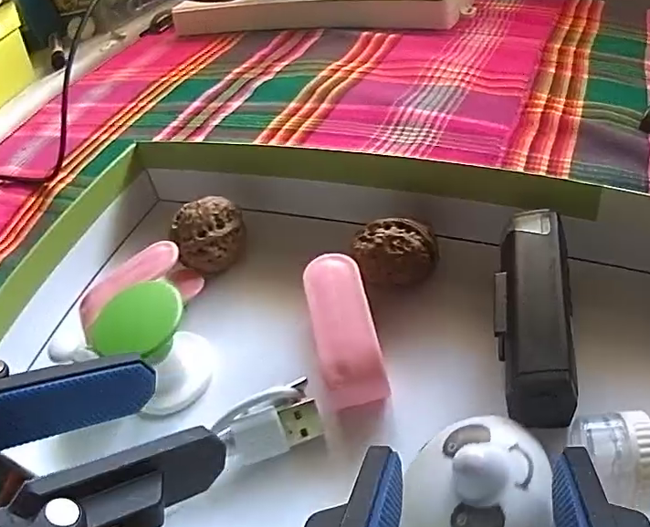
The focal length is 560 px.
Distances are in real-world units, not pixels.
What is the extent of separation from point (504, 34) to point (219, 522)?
346mm

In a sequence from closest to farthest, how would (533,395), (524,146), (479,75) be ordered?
(533,395)
(524,146)
(479,75)

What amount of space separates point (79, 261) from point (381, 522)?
186mm

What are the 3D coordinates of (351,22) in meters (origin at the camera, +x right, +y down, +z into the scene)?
(0.011, -0.179, 0.393)

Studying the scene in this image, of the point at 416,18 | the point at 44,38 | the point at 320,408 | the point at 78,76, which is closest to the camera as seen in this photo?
the point at 320,408

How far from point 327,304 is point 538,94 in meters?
0.195

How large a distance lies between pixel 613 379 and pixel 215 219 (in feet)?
0.495

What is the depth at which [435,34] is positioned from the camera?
14.40 inches

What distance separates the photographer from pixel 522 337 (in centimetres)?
14.1

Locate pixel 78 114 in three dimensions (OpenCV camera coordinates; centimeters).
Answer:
(-19.3, -11.4, 39.2)

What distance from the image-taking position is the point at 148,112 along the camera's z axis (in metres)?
0.357

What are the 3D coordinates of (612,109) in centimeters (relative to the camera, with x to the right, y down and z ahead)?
(14.7, -8.6, 26.3)

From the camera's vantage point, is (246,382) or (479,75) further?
(479,75)

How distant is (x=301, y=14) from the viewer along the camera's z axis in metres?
0.407

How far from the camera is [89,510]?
0.343ft

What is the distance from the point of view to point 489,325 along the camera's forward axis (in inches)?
6.96

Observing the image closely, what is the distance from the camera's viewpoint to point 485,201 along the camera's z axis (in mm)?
189

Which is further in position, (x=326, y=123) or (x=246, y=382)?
(x=326, y=123)

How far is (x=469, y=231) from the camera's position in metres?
0.199

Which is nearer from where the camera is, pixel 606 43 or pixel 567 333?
pixel 567 333

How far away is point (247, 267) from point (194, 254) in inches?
0.92

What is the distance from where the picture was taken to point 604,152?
23.5 centimetres

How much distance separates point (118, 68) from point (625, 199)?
43.1 centimetres
